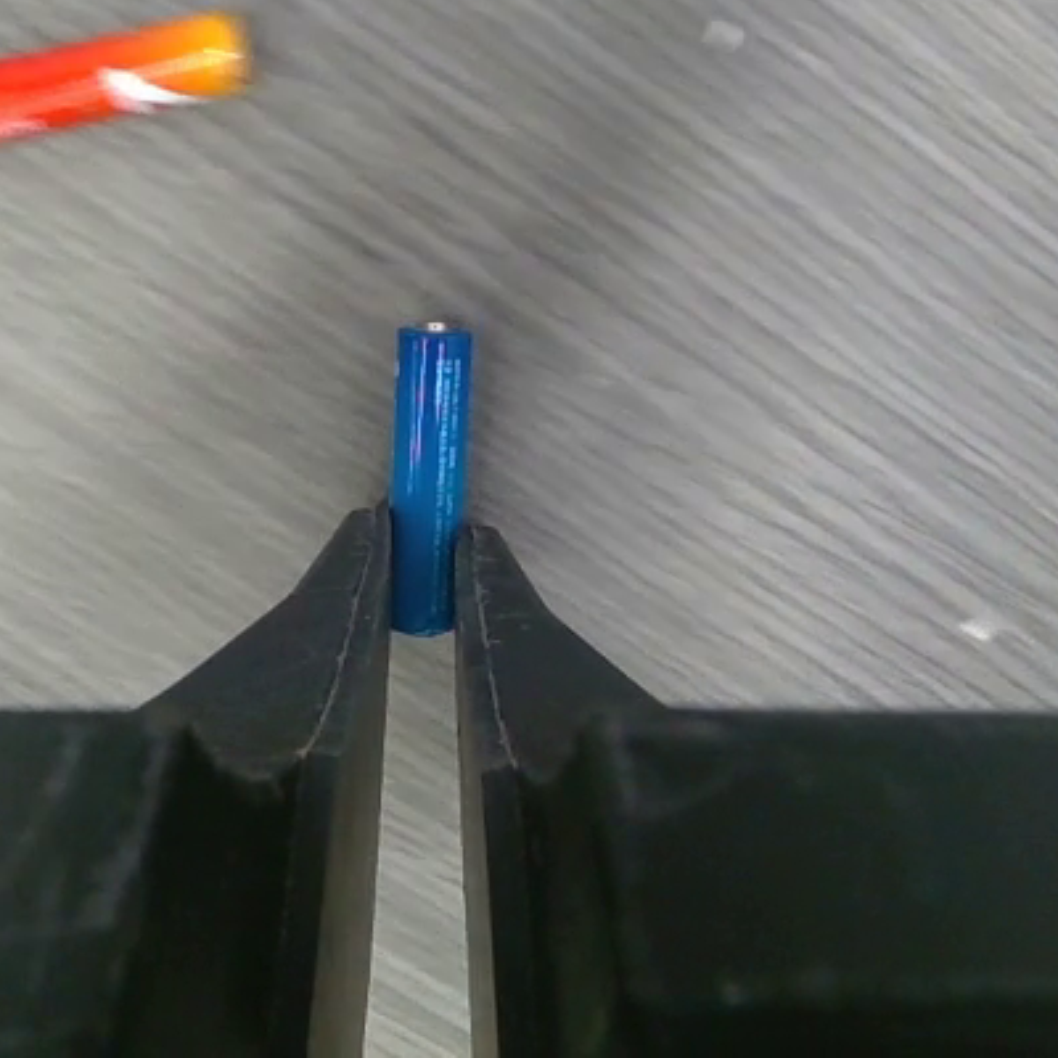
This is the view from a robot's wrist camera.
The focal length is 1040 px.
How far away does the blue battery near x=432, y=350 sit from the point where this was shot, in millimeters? 138 mm.
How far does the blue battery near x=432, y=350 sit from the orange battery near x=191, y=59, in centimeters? 4.8 cm.
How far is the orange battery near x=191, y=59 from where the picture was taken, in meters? 0.129 m.
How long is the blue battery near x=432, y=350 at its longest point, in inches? 1.6 in.
